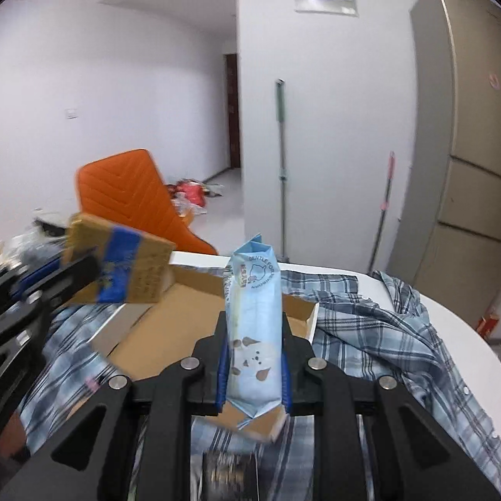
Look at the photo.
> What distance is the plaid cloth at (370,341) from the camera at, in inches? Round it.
10 in
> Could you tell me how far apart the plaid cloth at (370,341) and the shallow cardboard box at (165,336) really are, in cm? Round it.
27 cm
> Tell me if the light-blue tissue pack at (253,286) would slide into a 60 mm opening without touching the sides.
Yes
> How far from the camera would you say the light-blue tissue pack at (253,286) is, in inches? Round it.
4 in
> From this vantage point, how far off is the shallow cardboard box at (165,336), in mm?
298 mm
